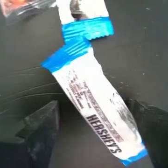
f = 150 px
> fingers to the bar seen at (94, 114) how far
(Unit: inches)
0.4 inches
